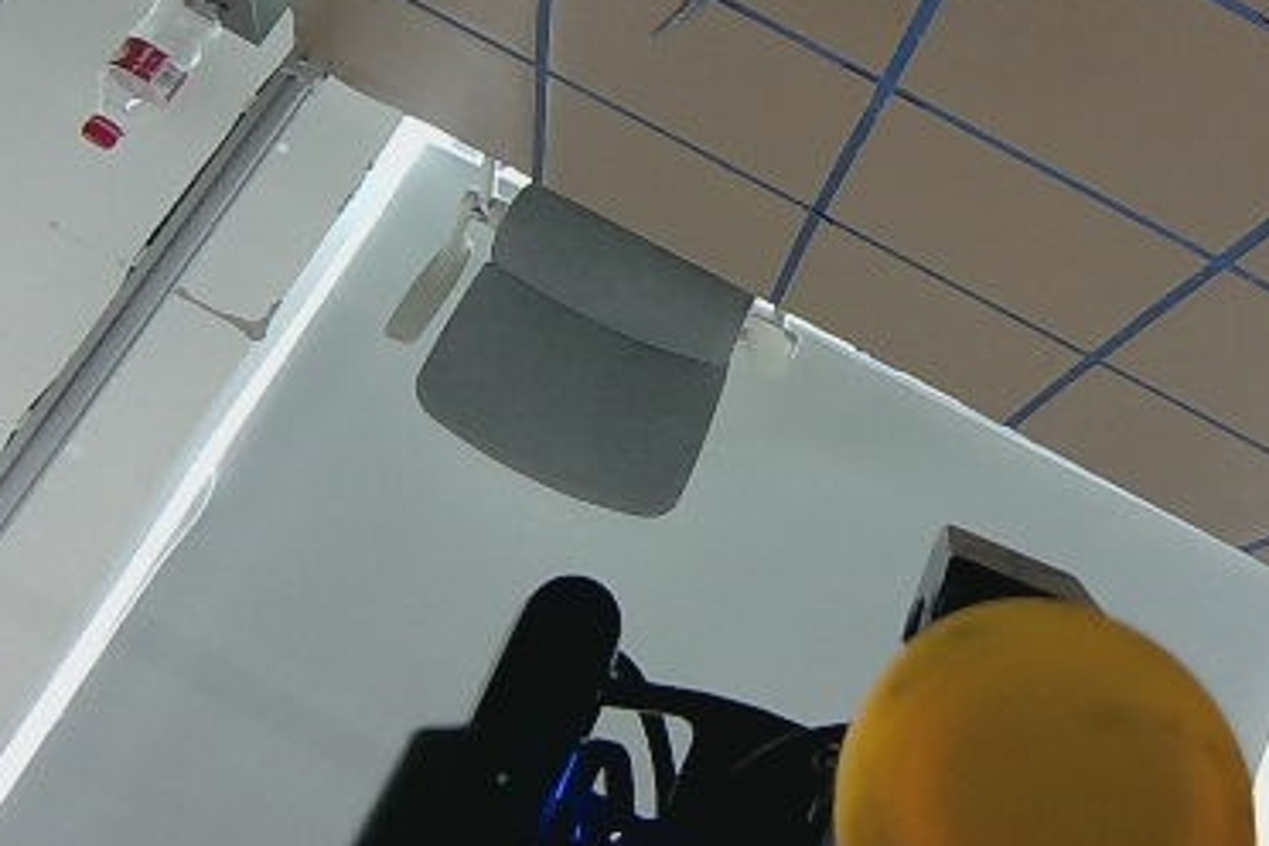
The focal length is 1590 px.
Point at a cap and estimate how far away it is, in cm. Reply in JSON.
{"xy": [1048, 813], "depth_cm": 19.5}
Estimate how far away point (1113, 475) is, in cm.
141.8
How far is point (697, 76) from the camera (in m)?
1.098
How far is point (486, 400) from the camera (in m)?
2.196
